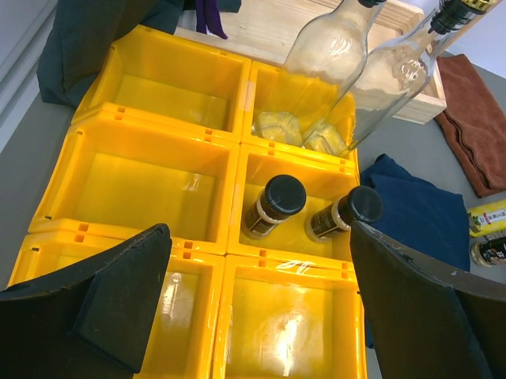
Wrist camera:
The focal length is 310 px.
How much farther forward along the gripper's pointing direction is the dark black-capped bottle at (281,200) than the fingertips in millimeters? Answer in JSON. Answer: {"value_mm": 96}
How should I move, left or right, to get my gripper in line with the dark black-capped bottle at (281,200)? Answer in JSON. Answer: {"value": "right"}
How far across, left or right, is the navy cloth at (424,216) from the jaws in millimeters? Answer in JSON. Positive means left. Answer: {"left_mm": -233}
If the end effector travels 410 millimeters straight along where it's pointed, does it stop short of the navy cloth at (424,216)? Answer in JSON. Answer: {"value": false}
